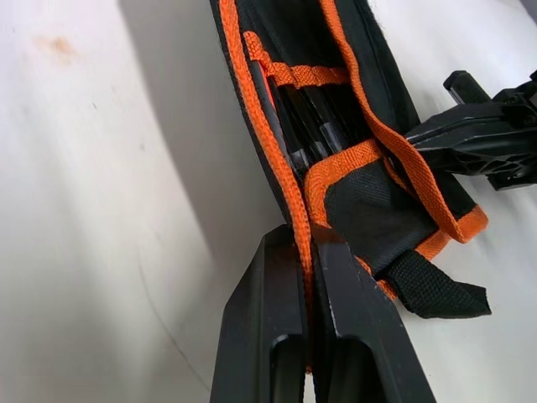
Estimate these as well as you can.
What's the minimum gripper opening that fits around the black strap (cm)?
1.8 cm
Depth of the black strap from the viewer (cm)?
12.5 cm
